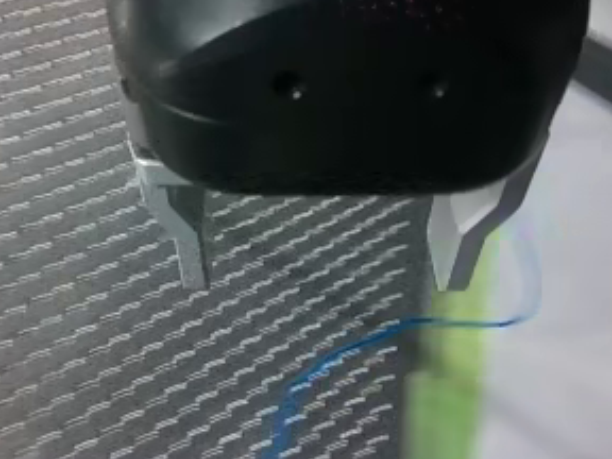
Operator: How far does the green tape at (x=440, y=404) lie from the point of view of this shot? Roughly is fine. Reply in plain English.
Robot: That's 45 centimetres.
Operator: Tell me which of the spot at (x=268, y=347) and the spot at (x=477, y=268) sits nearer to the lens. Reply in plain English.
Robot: The spot at (x=268, y=347) sits closer.
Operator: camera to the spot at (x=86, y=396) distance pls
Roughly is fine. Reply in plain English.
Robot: About 36 centimetres.
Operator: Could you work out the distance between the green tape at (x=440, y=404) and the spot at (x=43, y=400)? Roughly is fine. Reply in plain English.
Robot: It comes to 26 centimetres.
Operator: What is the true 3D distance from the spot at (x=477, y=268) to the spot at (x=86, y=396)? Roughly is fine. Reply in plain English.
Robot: ~31 centimetres
